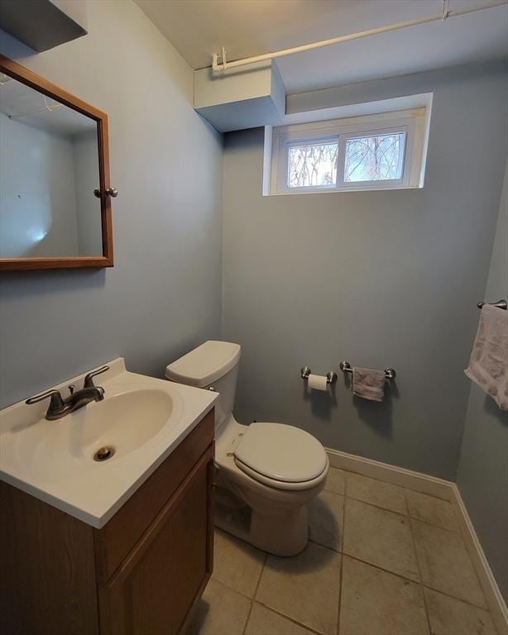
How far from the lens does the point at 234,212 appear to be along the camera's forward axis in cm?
180

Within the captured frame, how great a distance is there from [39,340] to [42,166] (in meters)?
0.51

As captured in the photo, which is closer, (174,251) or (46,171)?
(46,171)

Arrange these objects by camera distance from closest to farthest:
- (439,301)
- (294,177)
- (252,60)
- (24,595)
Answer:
(24,595) < (252,60) < (439,301) < (294,177)

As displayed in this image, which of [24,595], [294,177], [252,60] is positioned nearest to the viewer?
[24,595]

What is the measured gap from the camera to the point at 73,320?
944mm

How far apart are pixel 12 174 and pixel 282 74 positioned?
134 centimetres

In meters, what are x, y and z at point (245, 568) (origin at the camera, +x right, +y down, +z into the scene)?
(-0.04, 1.11, 1.25)

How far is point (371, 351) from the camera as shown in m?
1.65

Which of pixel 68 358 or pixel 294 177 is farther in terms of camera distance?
pixel 294 177

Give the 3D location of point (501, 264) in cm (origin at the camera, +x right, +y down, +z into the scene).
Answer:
(112, -24, 129)

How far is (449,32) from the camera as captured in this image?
1146 mm

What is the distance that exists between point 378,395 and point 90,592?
146 centimetres

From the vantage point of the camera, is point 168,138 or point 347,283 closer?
point 168,138

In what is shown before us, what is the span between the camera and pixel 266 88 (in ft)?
4.33

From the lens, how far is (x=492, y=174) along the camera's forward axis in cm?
134

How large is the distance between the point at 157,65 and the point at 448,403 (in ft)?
7.07

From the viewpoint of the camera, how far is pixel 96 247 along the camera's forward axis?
3.25ft

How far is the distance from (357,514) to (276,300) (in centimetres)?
126

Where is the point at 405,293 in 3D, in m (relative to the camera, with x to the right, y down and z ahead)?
(0.82, -0.13, 1.54)

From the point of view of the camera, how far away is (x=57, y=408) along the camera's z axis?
0.84m

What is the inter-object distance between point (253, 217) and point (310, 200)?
358 millimetres

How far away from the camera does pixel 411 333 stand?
1561 mm
